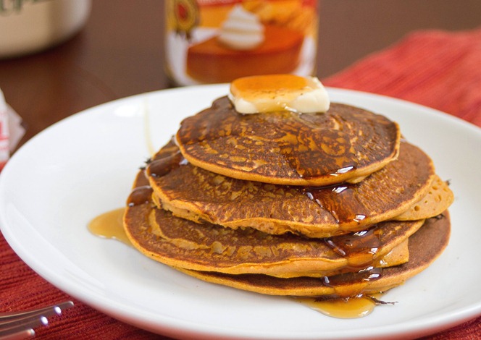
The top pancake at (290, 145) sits 16.9 inches from the camera.
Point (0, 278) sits 17.7 inches from the camera.
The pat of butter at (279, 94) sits 17.8 inches from the camera.
